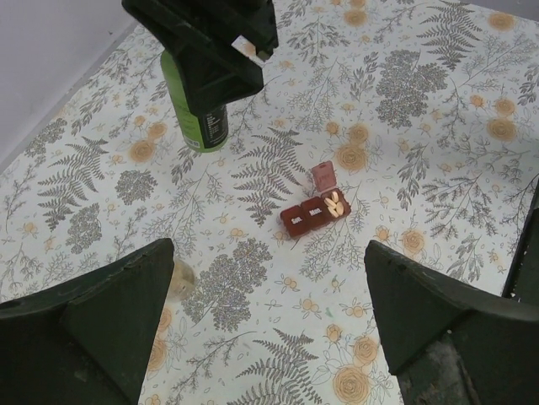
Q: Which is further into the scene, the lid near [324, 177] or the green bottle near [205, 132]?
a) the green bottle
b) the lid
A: b
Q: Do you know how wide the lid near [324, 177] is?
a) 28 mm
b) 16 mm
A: a
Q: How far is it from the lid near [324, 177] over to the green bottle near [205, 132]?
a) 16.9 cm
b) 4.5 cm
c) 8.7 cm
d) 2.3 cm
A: a
